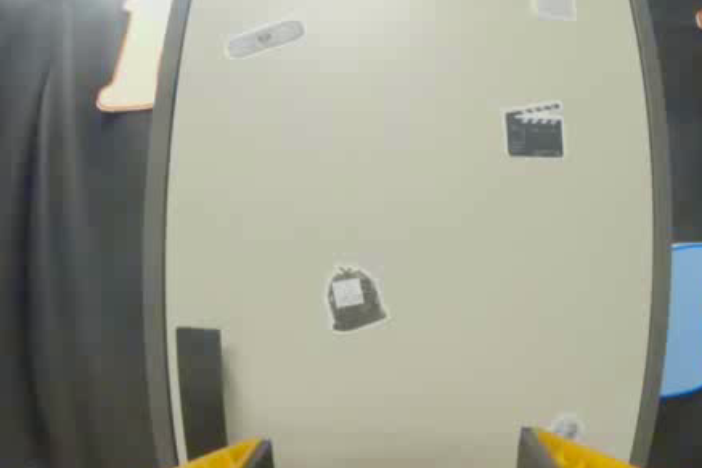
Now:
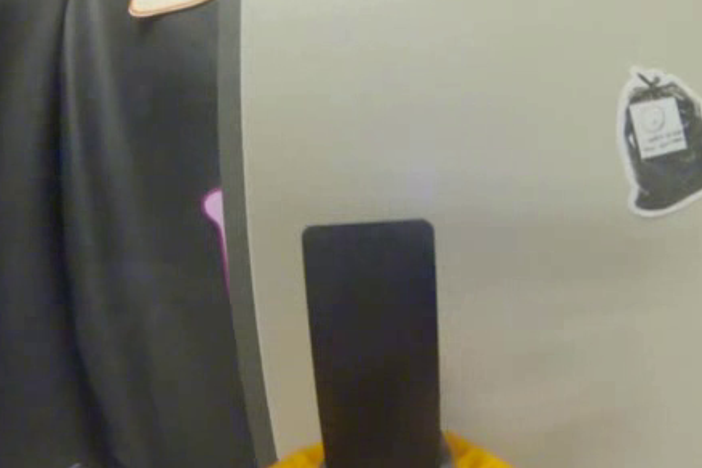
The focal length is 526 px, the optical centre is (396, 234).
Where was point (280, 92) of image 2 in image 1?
[166, 262]
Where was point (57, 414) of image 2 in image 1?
[13, 429]
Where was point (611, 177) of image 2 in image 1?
[320, 314]
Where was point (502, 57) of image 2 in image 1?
[267, 252]
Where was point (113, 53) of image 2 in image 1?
[80, 134]
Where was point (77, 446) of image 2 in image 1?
[28, 455]
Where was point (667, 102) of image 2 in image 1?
[354, 280]
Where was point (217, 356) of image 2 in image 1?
[145, 394]
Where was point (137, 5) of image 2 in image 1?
[103, 100]
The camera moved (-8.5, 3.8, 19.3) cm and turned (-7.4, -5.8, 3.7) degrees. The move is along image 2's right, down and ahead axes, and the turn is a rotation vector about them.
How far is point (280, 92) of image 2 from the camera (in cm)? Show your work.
In image 1: (166, 262)
Lens distortion: too large to triangulate
Depth by eye: about 16.0 cm
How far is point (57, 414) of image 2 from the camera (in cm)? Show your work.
In image 1: (13, 429)
Lens distortion: too large to triangulate
Depth by eye: about 70.6 cm
